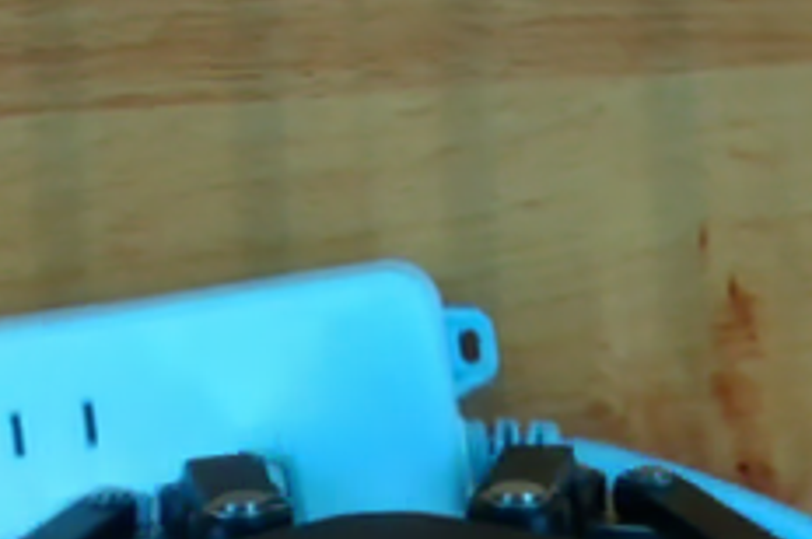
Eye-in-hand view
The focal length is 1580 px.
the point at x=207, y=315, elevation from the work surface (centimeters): 2.6
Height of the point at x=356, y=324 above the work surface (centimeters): 2.6
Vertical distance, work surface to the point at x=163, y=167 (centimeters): 0.0
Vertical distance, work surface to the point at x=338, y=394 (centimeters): 2.6
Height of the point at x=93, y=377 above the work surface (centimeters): 2.7
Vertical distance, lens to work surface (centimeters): 30.5
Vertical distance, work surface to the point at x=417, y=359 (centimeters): 2.5
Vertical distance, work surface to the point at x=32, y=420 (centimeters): 2.8
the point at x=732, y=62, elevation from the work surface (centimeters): 0.0
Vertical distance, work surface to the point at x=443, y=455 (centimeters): 2.5
